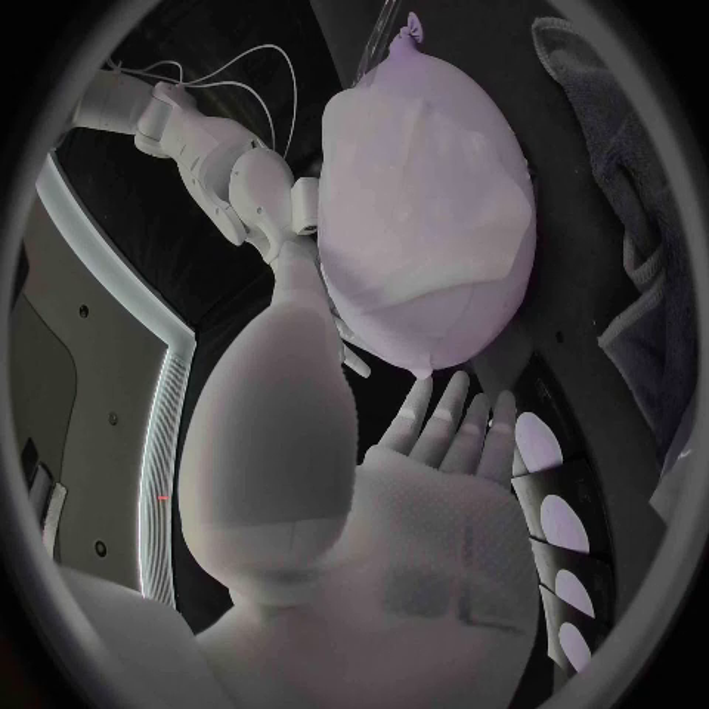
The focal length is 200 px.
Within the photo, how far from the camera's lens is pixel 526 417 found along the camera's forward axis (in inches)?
6.53

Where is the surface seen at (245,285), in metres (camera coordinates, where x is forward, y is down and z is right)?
(1.227, -0.387, -0.764)

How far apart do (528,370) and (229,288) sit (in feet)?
5.067

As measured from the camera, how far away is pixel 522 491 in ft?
0.620

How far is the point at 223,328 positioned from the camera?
123.5 centimetres

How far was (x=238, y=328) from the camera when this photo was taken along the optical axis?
1128 millimetres

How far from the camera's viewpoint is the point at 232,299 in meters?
1.265

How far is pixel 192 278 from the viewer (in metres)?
1.071

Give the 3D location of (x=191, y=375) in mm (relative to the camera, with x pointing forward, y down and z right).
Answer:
(1224, 123, -1266)

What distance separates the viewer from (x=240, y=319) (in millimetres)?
1165

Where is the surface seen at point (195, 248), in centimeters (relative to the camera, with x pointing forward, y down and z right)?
(94.3, -53.4, -100.4)

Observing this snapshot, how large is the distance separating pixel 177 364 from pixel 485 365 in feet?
5.886

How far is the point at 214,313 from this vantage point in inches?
51.05

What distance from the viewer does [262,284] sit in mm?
1183
